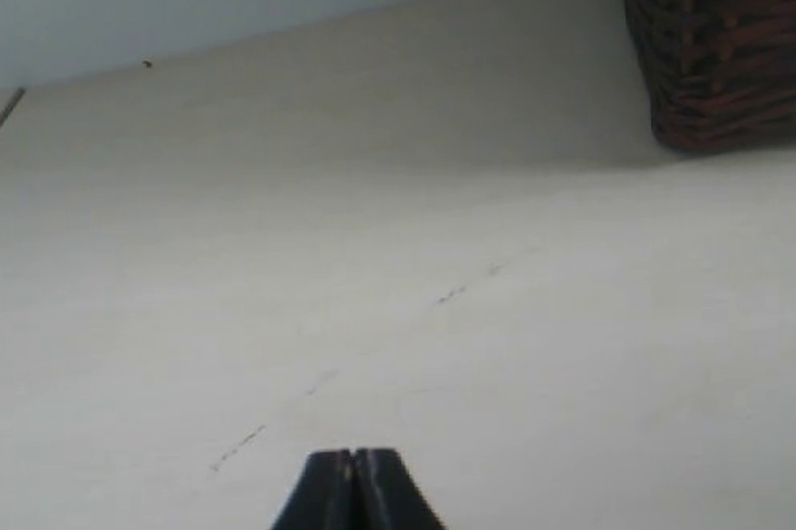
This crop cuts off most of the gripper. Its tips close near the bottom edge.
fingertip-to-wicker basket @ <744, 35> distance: 13 inches
